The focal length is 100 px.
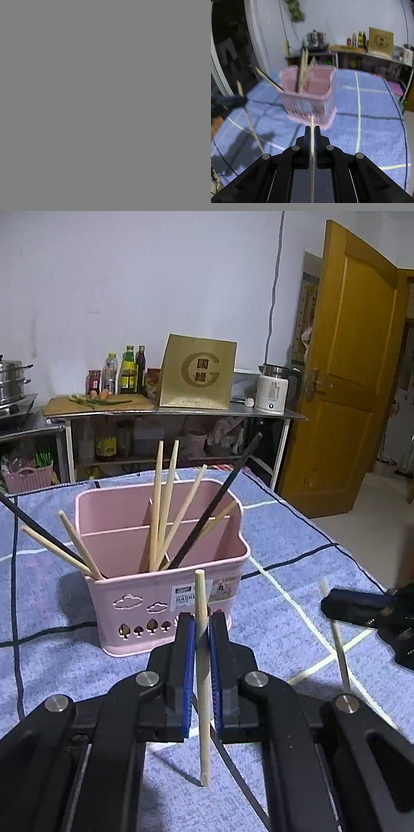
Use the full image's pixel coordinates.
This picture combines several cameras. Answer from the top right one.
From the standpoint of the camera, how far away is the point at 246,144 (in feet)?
0.790

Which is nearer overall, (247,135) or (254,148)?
(254,148)

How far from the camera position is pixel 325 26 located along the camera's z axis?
1168 millimetres

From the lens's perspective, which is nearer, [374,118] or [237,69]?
[374,118]

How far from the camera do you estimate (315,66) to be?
0.256 meters

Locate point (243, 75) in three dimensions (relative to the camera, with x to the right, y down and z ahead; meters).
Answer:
(-2.401, -0.913, 2.617)

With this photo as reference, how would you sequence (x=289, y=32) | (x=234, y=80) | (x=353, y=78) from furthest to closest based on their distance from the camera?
1. (x=234, y=80)
2. (x=289, y=32)
3. (x=353, y=78)

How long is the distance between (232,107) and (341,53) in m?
1.389

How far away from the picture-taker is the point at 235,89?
7.868 feet

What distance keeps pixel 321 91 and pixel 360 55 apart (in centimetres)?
129.7

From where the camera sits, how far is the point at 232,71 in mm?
2170

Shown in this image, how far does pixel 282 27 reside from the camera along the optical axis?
1.044 m

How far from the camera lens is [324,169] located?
0.172 meters

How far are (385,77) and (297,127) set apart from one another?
145.2 centimetres

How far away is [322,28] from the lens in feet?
3.972

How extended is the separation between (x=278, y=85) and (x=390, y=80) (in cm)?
151.8

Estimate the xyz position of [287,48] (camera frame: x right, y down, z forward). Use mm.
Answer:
(-368, -786, 1222)
